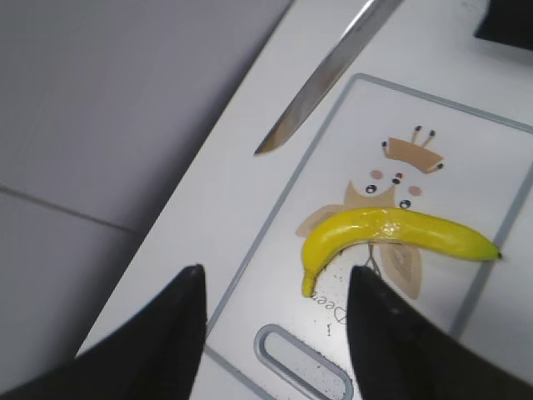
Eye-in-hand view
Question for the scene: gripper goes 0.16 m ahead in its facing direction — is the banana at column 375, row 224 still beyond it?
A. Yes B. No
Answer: A. Yes
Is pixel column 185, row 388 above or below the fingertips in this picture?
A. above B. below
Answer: B. below
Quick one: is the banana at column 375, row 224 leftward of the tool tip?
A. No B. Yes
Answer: A. No
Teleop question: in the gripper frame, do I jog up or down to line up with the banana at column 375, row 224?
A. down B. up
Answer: A. down
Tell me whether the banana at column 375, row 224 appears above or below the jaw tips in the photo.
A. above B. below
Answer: A. above
